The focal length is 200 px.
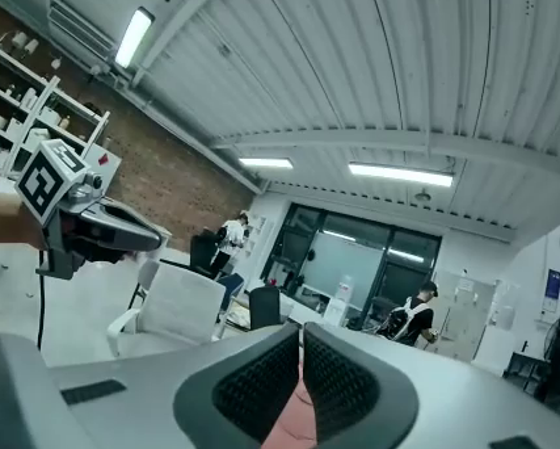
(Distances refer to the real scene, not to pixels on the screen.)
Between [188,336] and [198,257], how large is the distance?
162.7 cm

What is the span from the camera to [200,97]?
2.73 metres

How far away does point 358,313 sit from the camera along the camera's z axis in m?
3.31

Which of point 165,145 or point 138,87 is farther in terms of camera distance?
point 165,145

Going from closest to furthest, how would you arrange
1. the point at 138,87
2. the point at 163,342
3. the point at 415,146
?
the point at 163,342 < the point at 415,146 < the point at 138,87

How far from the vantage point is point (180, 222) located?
13.712 feet

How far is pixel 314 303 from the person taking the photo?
12.729ft

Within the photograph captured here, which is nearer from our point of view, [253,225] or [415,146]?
[415,146]

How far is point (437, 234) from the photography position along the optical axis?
2953 mm

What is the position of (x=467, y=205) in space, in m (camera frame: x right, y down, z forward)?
(2.788, -0.313, 2.224)

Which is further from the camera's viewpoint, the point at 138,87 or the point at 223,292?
the point at 138,87

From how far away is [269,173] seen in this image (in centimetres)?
477.8

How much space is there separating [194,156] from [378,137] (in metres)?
3.70

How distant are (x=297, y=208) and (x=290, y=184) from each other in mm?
609

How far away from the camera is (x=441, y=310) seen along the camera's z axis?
2053 mm

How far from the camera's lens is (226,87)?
7.642 ft

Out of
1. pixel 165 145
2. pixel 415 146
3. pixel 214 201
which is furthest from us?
pixel 214 201

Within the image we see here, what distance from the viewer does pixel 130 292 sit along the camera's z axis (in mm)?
2199

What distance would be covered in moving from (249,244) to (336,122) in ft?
11.01

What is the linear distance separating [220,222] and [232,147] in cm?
195.6

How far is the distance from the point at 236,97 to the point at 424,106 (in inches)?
89.80

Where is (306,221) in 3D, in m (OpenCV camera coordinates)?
(0.607, -0.079, 4.578)

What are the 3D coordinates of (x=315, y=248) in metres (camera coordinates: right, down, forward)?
(0.784, 0.541, 4.338)
